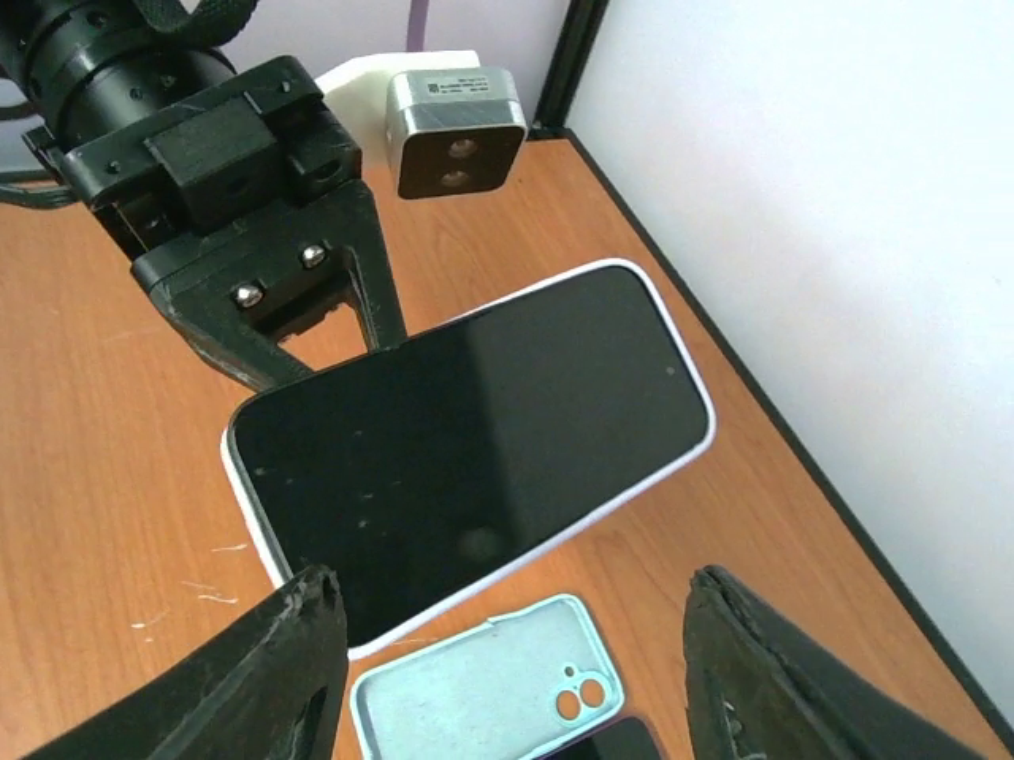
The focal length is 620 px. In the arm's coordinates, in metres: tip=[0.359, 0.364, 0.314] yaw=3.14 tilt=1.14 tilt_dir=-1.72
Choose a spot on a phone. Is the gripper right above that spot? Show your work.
Phone: pixel (423, 466)
Where the gripper would land: (356, 757)
Error right in the image ≈ -0.008 m (measured in the arm's xy plane; from this camera angle, the point appears right of the landing spot)
Error up in the image ≈ 0.052 m
Image right, in the arm's axes = (cos(yaw), sin(yaw)) = (cos(3.14), sin(3.14)) = (-1.000, 0.002)
Image up, in the arm's axes = (-sin(yaw), cos(yaw)) = (-0.002, -1.000)
Move = error right × image right + error up × image up = -0.008 × (-1.000, 0.002) + 0.052 × (-0.002, -1.000) = (0.008, -0.052) m
New position = tip + move = (0.359, 0.364) + (0.008, -0.052) = (0.367, 0.312) m
Length of the move = √(0.008² + (-0.052)²) = 0.053 m
Lined up (within 0.02 m)? 0.053 ≥ 0.02, so no
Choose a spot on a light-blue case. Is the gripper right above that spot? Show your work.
Light-blue case: pixel (472, 697)
Where the gripper would land: (356, 757)
Error right in the image ≈ 0.061 m
Error up in the image ≈ 0.032 m
Image right, in the arm's axes = (cos(yaw), sin(yaw)) = (cos(3.14), sin(3.14)) = (-1.000, 0.002)
Image up, in the arm's axes = (-sin(yaw), cos(yaw)) = (-0.002, -1.000)
Move = error right × image right + error up × image up = 0.061 × (-1.000, 0.002) + 0.032 × (-0.002, -1.000) = (-0.061, -0.032) m
New position = tip + move = (0.359, 0.364) + (-0.061, -0.032) = (0.298, 0.332) m
Length of the move = √((-0.061)² + (-0.032)²) = 0.069 m
Lined up (within 0.02 m)? 0.069 ≥ 0.02, so no
